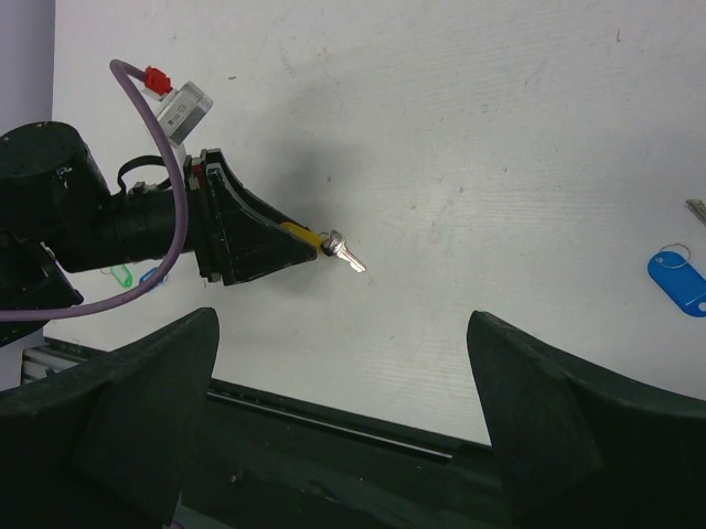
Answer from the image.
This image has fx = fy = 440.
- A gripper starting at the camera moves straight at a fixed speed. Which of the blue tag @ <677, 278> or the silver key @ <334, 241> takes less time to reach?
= the blue tag
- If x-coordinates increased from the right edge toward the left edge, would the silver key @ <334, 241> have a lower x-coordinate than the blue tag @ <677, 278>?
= no
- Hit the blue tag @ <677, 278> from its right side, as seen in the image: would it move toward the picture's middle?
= yes
